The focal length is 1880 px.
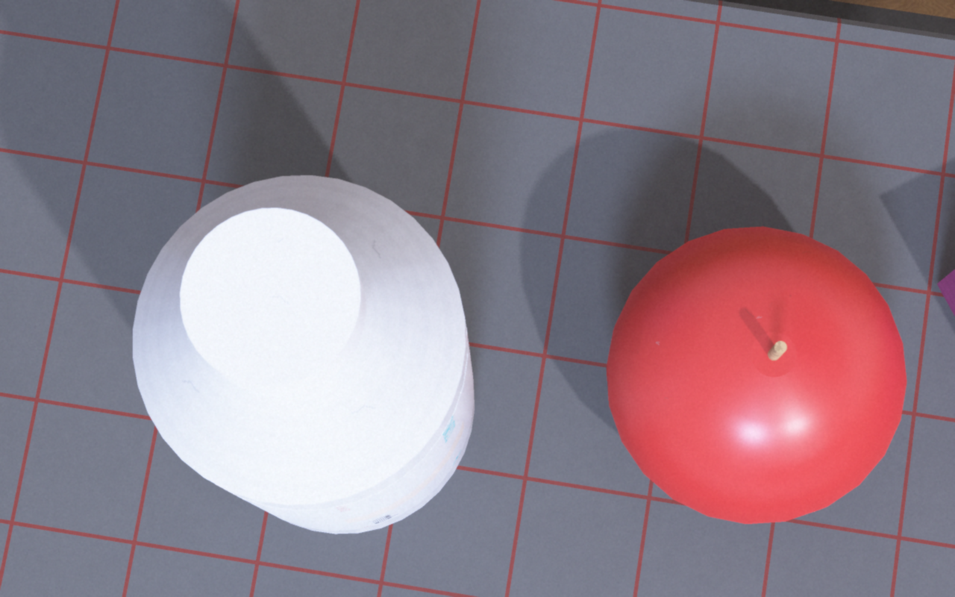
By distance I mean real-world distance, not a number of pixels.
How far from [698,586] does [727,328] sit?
7.9 cm

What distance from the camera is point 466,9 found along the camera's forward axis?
0.470 meters

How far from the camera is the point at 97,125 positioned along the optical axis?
1.531 feet

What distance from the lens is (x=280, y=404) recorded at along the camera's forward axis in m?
0.329

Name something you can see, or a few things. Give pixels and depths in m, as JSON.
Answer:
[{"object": "bottle", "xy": [308, 353], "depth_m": 0.311}]

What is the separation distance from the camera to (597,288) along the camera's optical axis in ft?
1.501

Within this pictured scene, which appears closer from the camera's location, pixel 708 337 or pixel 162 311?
pixel 162 311

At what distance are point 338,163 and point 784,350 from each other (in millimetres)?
134

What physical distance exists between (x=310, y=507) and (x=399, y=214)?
5.8 centimetres

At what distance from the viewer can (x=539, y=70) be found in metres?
0.467

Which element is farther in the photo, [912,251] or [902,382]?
[912,251]

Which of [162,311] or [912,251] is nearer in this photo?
[162,311]

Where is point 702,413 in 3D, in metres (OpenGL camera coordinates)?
(0.047, -0.024, -0.395)

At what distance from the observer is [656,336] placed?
0.402m

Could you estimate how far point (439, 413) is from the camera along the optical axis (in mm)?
351

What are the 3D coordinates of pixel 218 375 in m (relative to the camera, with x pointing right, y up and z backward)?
(-0.045, -0.014, -0.330)

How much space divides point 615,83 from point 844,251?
2.74 inches

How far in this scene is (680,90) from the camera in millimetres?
466
